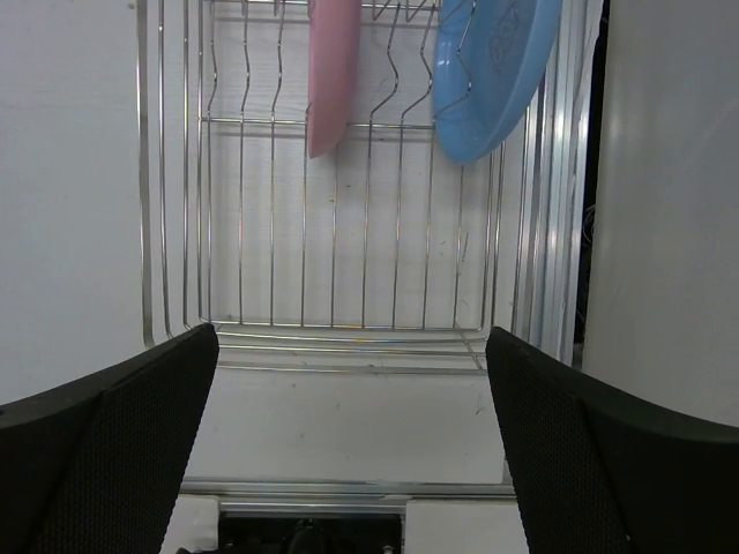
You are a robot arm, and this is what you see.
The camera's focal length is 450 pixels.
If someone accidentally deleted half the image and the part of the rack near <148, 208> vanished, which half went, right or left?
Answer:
left
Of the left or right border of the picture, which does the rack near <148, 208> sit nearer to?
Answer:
left
